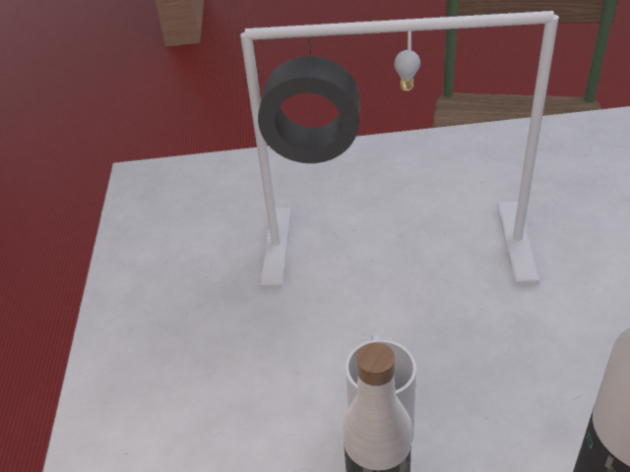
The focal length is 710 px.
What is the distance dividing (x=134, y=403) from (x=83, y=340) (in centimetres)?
13.2

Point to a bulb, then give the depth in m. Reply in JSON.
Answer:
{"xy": [407, 68], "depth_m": 0.796}

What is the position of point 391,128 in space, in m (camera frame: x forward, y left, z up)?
(2.780, -0.296, 0.419)

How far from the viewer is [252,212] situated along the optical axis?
1.071m

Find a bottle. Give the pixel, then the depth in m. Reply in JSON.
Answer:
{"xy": [376, 417], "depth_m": 0.585}

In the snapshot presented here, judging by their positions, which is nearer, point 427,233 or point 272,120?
point 272,120

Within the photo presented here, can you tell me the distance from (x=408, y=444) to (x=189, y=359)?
34.6cm

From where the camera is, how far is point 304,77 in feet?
2.527

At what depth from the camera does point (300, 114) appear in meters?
2.904

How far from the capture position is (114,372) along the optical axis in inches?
33.86

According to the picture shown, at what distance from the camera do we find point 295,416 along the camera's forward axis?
0.796 metres

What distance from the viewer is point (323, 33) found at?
0.781 metres

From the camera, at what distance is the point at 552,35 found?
2.535 ft

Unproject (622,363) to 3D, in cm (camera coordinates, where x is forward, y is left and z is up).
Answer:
(53.0, -22.5, -9.3)

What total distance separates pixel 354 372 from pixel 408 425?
0.135 meters

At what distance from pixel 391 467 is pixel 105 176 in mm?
2275

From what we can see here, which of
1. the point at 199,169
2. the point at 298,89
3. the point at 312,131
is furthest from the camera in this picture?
the point at 199,169

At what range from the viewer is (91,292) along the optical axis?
3.171 feet

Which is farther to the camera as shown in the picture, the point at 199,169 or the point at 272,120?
the point at 199,169
